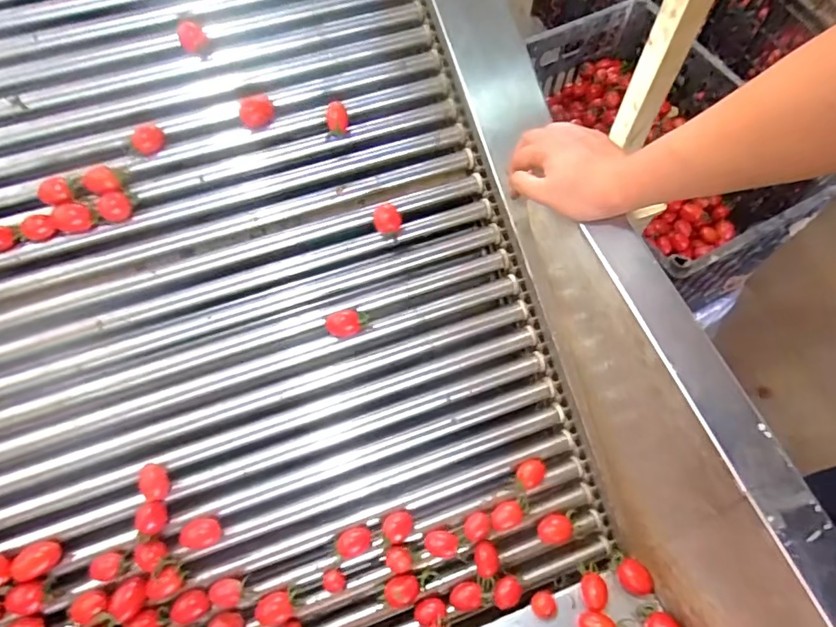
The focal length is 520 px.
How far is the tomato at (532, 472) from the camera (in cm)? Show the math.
Endpoints: (530, 458), (530, 489)
True size ≈ 3.4 cm
Size in the image = 489 - 458 = 31 px
Distance from the camera = focal length * true size / size in the image = 520 * 3.4 / 31 = 57.0 cm
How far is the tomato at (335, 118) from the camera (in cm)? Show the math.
Endpoints: (335, 100), (339, 136)
True size ≈ 4.0 cm
Size in the image = sqrt((339 - 335)^2 + (136 - 100)^2) = 36 px
Distance from the camera = focal length * true size / size in the image = 520 * 4.0 / 36 = 57.8 cm
